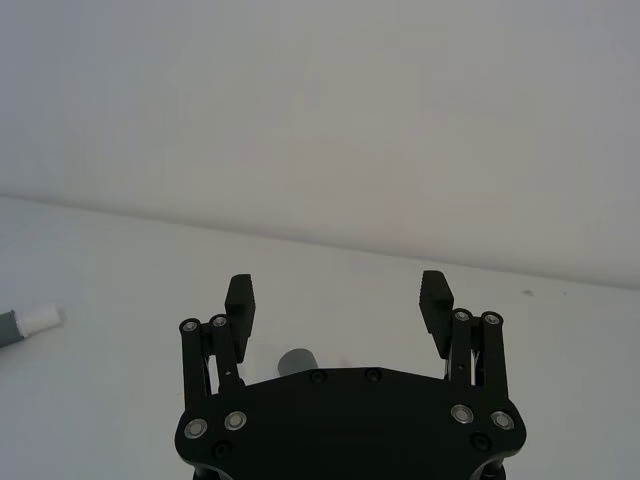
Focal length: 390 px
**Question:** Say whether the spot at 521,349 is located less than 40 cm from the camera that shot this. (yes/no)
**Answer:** Yes

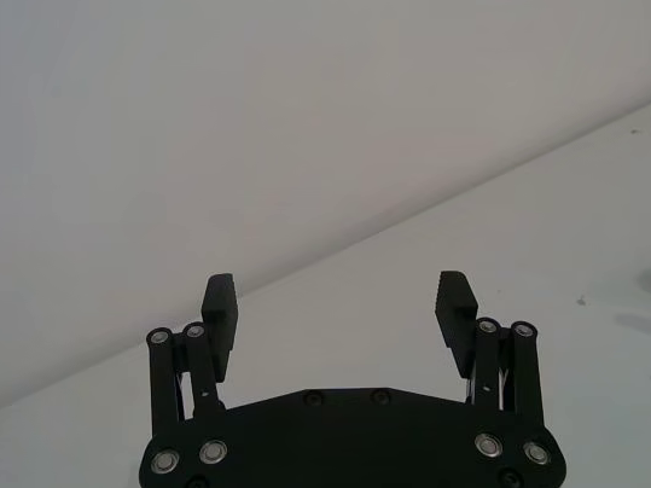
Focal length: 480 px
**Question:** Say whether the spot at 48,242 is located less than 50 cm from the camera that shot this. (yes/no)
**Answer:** Yes

